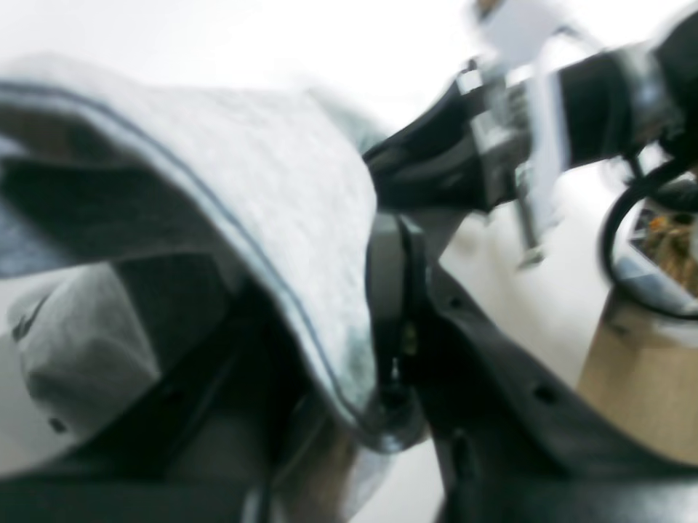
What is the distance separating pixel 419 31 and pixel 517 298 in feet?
0.70

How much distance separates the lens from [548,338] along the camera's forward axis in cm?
29.3

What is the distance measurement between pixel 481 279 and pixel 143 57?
0.838ft

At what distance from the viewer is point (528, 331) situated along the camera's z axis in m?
0.29

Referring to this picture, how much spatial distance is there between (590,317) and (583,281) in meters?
0.03

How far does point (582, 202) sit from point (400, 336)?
30.7cm

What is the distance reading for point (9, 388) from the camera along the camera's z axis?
0.19 m

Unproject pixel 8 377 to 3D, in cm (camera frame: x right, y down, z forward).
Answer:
(-16.0, 5.5, 18.9)

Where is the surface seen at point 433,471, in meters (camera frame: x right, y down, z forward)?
(0.053, 0.131, 0.241)

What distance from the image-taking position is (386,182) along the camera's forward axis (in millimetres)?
221

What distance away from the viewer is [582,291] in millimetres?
316

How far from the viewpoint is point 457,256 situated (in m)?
0.28

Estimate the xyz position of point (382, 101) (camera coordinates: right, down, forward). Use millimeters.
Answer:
(24, -111, 273)

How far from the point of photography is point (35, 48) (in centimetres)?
21.5

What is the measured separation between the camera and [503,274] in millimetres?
291

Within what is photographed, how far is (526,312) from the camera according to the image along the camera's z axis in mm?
291

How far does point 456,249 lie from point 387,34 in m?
0.16

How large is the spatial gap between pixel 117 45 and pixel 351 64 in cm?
14.0

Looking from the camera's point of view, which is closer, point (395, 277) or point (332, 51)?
point (395, 277)
